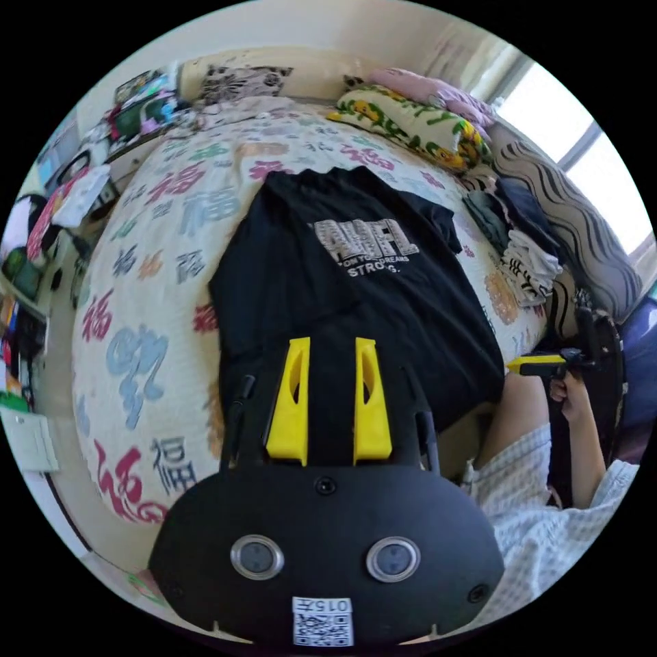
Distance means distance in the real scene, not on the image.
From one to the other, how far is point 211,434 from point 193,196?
21.95 inches

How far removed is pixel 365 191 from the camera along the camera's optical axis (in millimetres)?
431

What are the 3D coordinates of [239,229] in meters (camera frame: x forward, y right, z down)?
(0.328, -0.182, -0.212)

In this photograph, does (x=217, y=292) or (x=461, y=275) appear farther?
(x=461, y=275)

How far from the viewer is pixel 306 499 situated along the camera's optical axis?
0.04 meters

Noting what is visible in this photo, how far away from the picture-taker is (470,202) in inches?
24.13

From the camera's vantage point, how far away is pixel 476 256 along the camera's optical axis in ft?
1.62

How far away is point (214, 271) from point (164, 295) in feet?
0.36

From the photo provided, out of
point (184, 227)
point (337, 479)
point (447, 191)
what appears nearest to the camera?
point (337, 479)

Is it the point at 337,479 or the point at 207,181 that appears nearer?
the point at 337,479

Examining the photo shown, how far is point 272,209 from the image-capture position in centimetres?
35.5

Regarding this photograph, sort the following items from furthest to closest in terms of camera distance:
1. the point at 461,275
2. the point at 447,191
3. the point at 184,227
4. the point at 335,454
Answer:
the point at 447,191, the point at 461,275, the point at 184,227, the point at 335,454

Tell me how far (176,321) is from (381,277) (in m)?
0.38

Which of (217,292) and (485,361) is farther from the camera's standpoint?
(485,361)

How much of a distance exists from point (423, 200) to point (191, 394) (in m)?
0.77

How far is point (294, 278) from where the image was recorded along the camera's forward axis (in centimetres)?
32.6

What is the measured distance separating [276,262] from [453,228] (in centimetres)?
54.1

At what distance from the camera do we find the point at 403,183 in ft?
1.74

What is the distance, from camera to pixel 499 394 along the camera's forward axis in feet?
1.24

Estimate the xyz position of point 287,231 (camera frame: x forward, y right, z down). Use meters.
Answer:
(0.349, -0.087, -0.208)

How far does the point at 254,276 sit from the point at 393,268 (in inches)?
10.56

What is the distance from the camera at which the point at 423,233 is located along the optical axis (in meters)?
0.41

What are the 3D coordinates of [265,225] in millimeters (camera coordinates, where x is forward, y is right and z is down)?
(343, -133, -223)
